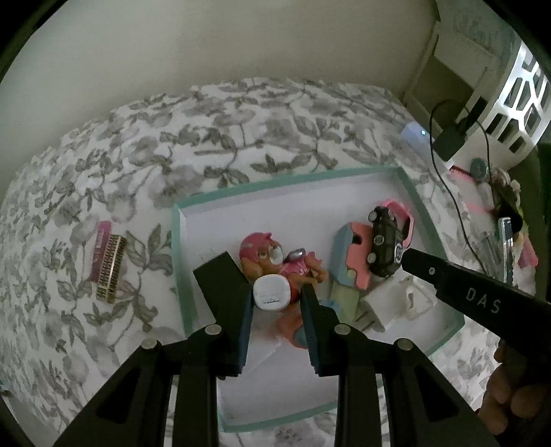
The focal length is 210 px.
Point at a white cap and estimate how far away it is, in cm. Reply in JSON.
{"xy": [270, 289], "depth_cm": 11.1}
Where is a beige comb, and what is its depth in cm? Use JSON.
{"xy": [115, 246], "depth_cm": 19.4}
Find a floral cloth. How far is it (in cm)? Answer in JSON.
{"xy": [123, 168], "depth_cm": 24.8}
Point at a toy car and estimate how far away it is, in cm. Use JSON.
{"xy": [391, 241], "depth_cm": 18.0}
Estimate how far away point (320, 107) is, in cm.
32.5
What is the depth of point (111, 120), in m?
0.30
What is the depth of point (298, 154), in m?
0.27
